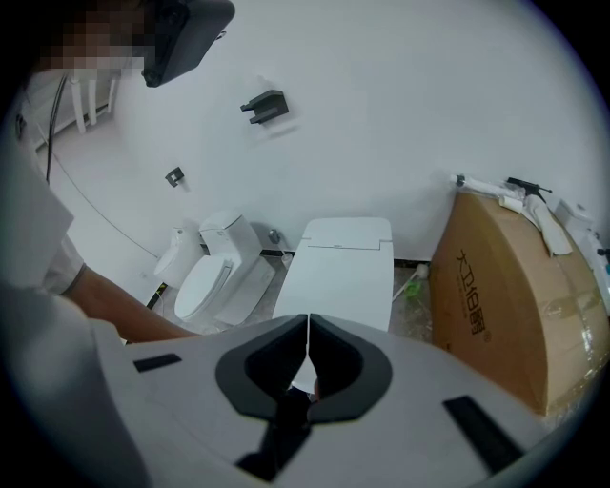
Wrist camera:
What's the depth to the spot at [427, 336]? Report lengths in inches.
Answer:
23.1 in.
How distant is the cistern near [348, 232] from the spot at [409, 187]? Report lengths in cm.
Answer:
36.0 cm.
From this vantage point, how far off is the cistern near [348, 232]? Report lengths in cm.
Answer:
62.9 cm.
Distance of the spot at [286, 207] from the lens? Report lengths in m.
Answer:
0.896 m.
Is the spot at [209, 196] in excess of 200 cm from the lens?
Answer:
No.
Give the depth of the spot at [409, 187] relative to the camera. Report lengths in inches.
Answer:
21.8 in.
